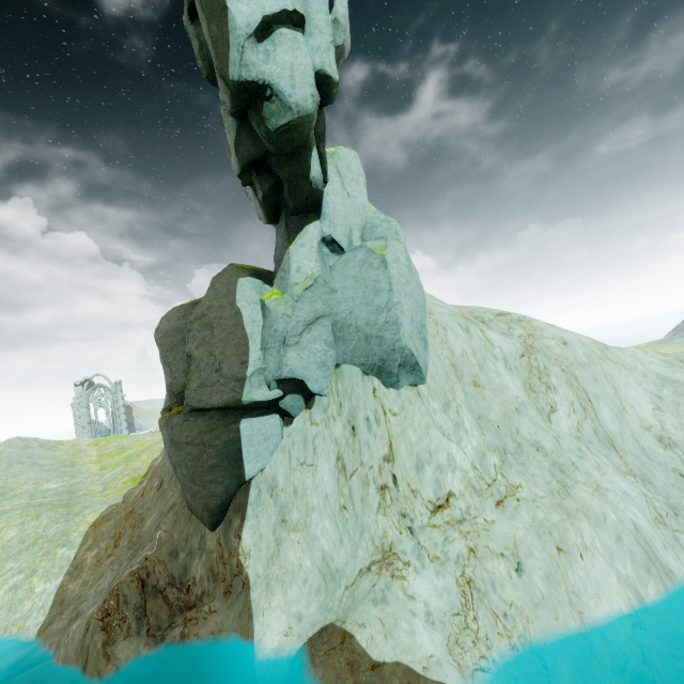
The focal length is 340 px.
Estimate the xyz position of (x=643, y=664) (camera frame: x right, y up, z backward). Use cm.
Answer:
(843, -900, -955)

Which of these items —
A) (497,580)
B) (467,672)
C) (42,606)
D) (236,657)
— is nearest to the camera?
(467,672)

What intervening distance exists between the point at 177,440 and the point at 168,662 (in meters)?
7.60

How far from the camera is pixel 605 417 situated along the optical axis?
1441 centimetres

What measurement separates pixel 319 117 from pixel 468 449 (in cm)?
1515

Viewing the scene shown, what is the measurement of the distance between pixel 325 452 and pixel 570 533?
889 centimetres

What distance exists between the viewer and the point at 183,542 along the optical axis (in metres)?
14.7

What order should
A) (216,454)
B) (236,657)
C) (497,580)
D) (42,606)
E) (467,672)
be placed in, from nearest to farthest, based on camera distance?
(467,672) → (497,580) → (236,657) → (216,454) → (42,606)

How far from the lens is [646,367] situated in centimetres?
1664

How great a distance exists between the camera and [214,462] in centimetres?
1467

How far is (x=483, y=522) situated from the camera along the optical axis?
12.0 m

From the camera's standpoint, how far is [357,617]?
418 inches

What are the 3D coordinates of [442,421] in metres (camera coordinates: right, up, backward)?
(4.15, -3.27, -14.05)

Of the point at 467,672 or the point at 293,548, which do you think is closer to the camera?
the point at 467,672

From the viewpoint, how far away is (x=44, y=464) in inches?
1229

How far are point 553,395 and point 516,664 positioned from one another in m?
9.34

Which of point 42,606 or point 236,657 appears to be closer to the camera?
point 236,657

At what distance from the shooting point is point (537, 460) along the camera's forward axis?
12922mm

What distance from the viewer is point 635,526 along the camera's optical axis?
454 inches

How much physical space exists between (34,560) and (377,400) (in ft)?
67.1

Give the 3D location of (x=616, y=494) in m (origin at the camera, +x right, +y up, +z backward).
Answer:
(9.79, -5.44, -12.21)

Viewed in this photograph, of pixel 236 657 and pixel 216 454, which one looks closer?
pixel 236 657

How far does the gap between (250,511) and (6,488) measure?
25.6m
